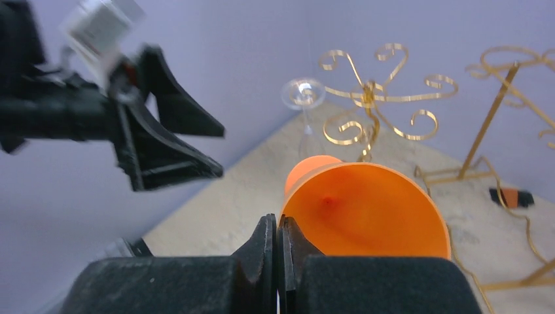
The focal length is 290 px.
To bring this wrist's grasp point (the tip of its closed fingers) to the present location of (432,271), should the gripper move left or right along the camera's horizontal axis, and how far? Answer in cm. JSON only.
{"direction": "right", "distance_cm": 2.0}

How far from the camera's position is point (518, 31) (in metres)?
0.486

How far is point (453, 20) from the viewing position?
21.54 inches

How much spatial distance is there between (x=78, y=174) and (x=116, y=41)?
1.623 feet

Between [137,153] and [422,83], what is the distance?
0.652m

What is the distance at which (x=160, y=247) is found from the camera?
0.714 metres

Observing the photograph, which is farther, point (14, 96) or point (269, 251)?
point (14, 96)

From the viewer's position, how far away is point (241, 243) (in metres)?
0.681

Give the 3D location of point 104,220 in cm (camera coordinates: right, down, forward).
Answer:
(-43.0, 14.7, 67.9)

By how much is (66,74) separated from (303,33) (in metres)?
0.702

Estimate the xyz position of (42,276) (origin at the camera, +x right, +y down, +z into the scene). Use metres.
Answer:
(-0.545, 0.264, 0.636)

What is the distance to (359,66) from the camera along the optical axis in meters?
0.784

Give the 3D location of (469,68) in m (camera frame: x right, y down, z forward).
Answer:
(0.385, -0.189, 0.579)

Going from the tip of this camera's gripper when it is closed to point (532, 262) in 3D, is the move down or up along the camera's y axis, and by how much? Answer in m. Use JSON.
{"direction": "down", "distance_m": 0.162}

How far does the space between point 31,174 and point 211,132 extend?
1.428ft

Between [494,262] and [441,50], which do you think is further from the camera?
[441,50]

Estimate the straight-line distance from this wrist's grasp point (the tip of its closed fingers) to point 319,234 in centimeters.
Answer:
3.7

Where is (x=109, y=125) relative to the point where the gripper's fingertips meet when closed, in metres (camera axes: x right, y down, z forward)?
(-0.149, -0.066, 0.101)

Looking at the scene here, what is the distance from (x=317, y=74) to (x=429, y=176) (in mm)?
468

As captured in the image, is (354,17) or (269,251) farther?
(354,17)

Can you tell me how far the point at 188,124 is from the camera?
1.107 ft

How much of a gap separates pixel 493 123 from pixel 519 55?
0.154m

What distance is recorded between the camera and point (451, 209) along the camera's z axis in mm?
641

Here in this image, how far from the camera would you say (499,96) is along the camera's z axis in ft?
1.534

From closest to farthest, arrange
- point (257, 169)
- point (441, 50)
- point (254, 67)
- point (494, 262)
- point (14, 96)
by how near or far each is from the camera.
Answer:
point (14, 96), point (494, 262), point (441, 50), point (254, 67), point (257, 169)

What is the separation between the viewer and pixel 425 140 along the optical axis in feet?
2.518

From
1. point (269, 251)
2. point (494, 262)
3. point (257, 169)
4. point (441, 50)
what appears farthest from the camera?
point (257, 169)
